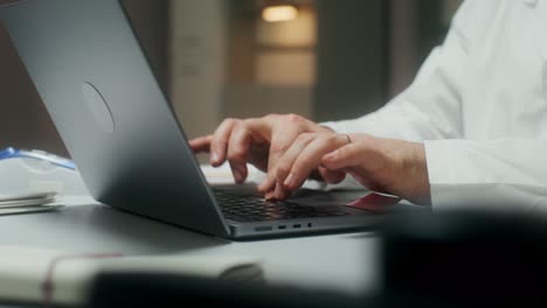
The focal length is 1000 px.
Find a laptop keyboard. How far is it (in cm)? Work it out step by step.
Pixel: (268, 208)
Edges: (219, 204), (348, 214)
Size in pixels = √((348 - 219)² + (214 - 204)²) = 129 px
Actual size ≈ 12.5 cm
Distance = focal length × actual size / size in pixels = 1000 × 12.5 / 129 = 96.9 cm
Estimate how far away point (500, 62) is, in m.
1.430
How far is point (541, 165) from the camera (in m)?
1.026
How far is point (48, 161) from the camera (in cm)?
120.9
